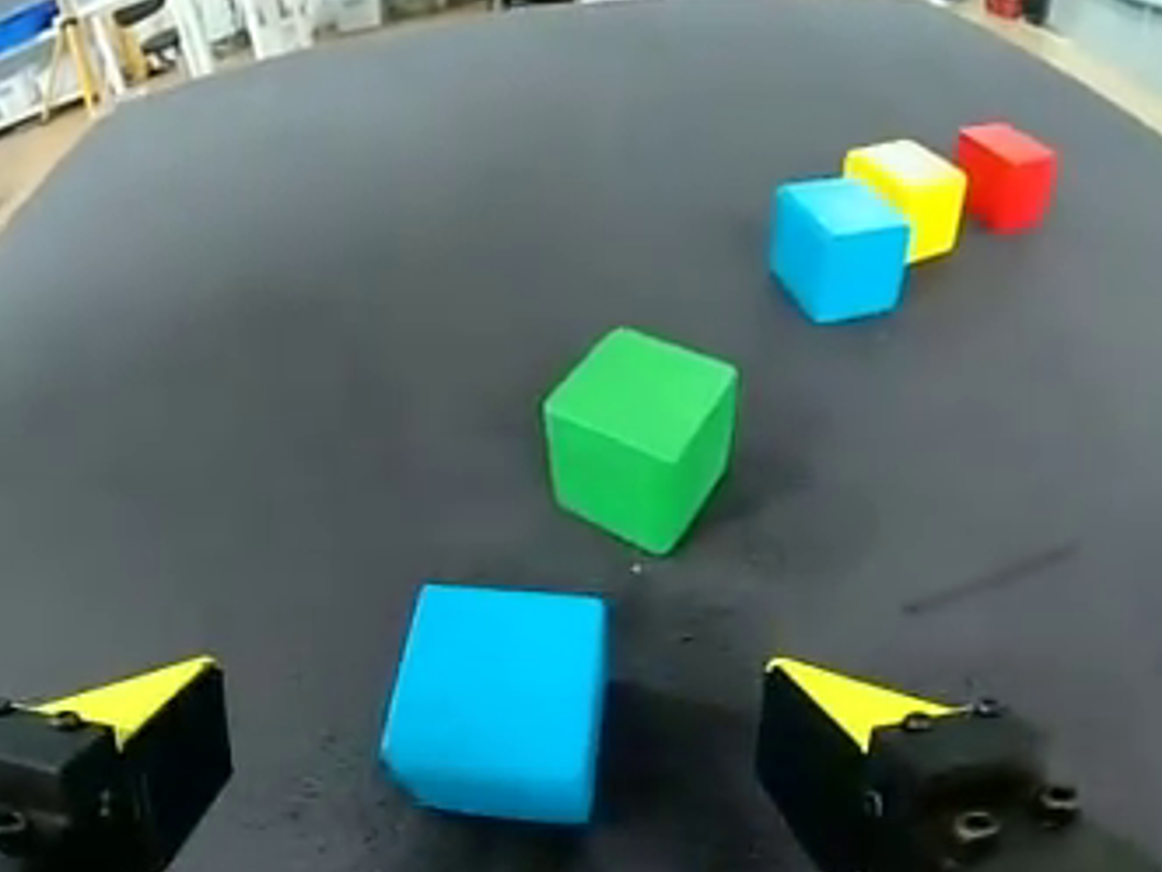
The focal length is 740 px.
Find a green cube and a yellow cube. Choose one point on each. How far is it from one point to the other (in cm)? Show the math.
Green cube: at (638, 436), depth ≈ 13.7 cm
Yellow cube: at (908, 194), depth ≈ 20.0 cm
Offset in the image plane ≈ 12.2 cm
Depth offset = 20.0 - 13.7 = 6.3 cm
Total distance = sqrt(offset in the image plane^2 + depth offset^2) = sqrt(12.2^2 + 6.3^2) = 13.7 cm
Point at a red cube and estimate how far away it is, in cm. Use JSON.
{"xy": [1006, 176], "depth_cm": 21.2}
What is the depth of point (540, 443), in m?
0.179
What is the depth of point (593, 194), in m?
0.265
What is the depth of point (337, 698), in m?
0.135
